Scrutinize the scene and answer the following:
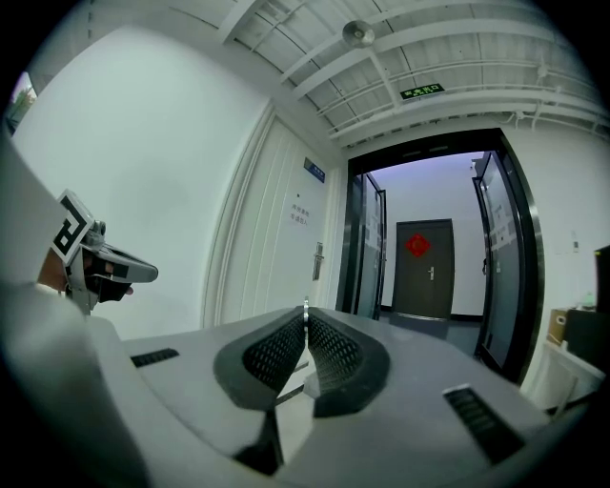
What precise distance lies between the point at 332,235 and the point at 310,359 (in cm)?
124.9

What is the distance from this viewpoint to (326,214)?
140.8cm

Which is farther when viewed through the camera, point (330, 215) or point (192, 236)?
point (330, 215)

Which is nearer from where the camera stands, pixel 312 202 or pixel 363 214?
pixel 312 202

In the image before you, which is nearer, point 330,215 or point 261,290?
point 261,290

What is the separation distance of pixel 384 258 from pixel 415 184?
3.032 m

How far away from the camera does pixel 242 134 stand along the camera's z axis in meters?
0.747

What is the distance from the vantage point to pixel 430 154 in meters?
1.236

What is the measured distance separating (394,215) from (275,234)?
3882mm

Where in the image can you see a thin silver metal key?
(306, 306)

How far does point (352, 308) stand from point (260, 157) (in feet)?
5.216

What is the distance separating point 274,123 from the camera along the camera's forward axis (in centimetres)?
96.5

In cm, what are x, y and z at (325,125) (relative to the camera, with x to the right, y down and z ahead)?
(22.4, -139.8, 148.8)

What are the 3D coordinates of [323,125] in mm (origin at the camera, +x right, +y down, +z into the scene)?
(196, -1365, 1455)

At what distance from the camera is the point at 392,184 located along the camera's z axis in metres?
3.911

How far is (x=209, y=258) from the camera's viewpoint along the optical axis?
24.18 inches

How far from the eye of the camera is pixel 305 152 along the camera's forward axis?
122.9cm

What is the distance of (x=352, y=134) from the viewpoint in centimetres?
146.9
